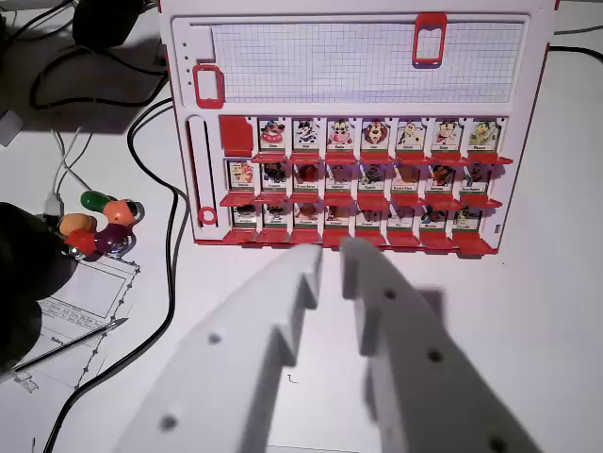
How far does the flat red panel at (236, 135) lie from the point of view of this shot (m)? It's 0.293 meters away.
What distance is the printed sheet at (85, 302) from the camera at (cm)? It's 32.8 centimeters away.
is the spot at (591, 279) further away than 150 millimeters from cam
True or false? true
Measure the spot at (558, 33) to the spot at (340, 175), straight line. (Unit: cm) Approximately 38.8 centimeters.
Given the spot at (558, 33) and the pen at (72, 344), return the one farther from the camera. The farther one is the spot at (558, 33).
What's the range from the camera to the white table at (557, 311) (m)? It's 0.303 meters away.
